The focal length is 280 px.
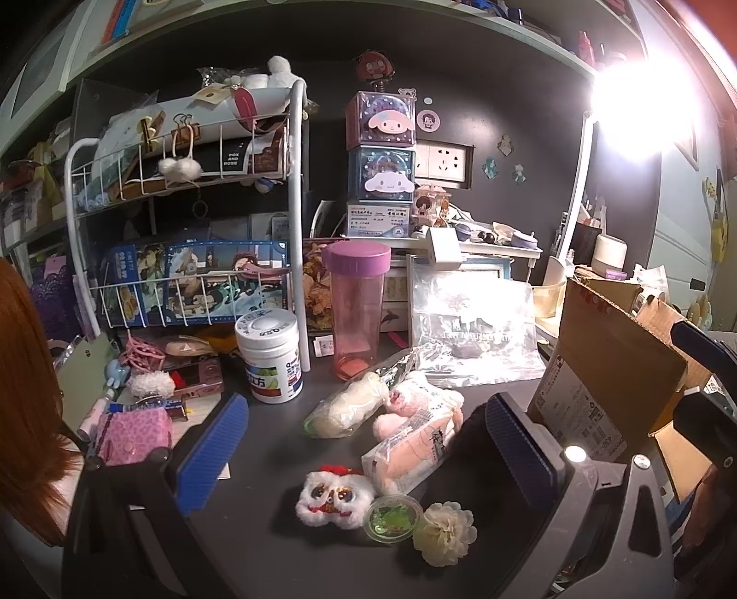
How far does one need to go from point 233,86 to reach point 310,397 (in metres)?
0.390

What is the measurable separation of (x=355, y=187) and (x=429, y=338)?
245 mm

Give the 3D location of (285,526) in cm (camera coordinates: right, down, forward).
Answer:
(-6.8, 18.0, 17.8)

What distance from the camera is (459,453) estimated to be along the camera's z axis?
0.252 meters

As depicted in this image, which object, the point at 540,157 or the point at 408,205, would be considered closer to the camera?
the point at 408,205

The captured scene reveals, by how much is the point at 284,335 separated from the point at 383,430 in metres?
0.138

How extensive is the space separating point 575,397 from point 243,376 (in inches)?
15.60

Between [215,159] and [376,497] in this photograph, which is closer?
[376,497]

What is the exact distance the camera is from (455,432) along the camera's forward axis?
24.5 centimetres

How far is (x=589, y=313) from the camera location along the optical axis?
0.192 meters

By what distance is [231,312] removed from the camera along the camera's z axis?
330 millimetres

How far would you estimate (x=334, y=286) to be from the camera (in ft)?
1.000

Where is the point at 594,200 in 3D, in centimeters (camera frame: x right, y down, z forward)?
(59.9, -29.2, 51.9)

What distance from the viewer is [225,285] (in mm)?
332

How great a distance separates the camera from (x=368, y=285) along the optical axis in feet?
0.973

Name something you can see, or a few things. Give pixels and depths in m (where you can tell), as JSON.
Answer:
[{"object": "white wire rack", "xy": [184, 221]}, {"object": "silver zip bag", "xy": [469, 332], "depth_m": 0.385}, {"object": "white fabric flower", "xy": [444, 532], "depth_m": 0.153}, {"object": "pink tumbler", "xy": [355, 308], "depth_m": 0.310}, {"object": "clear bag", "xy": [411, 449]}, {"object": "small green jelly cup", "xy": [392, 518], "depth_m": 0.173}]

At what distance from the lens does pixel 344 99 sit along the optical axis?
0.424m

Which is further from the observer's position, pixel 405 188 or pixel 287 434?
pixel 405 188
